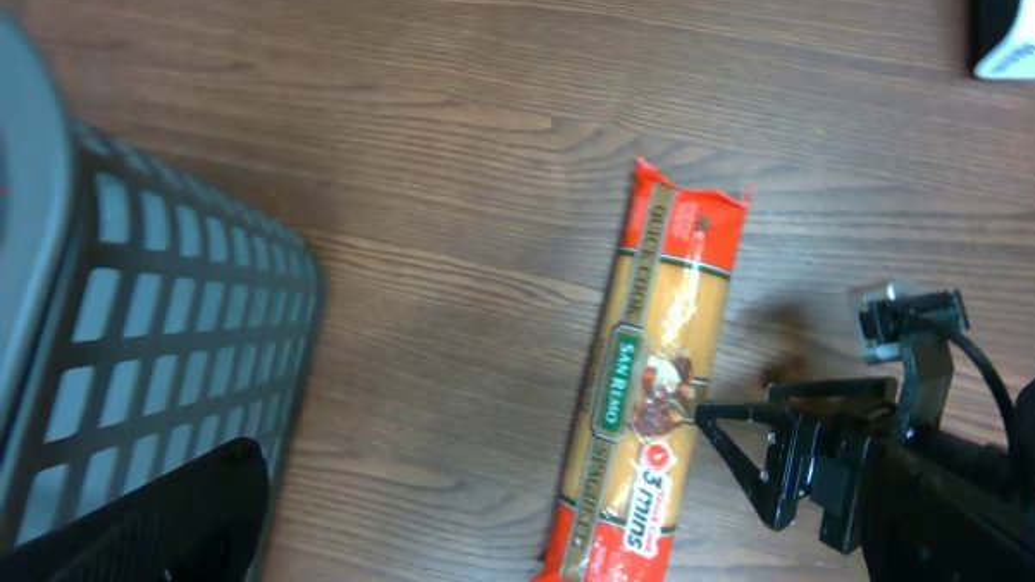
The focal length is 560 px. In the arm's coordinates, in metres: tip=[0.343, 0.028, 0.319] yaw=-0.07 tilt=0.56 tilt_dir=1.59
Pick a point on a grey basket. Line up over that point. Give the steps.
Grey basket: at (162, 286)
Going straight down, the gripper lands at: (575, 361)
Gap right in the picture ≈ -0.171 m
Gap up in the picture ≈ 0.040 m
Picture right, in the arm's axes = (cos(yaw), sin(yaw)) = (cos(-0.07), sin(-0.07)) = (0.998, -0.070)
Picture up, in the arm's axes = (-sin(yaw), cos(yaw)) = (0.070, 0.998)
Move = gap right · picture right + gap up · picture up = -0.171 · (0.998, -0.070) + 0.040 · (0.070, 0.998) = (-0.168, 0.052) m
New position = tip + move = (0.343, 0.028) + (-0.168, 0.052) = (0.175, 0.080) m
Distance to move = √((-0.168)² + 0.052²) = 0.176 m
Already lined up (within 0.02 m)? 0.176 ≥ 0.02, so no
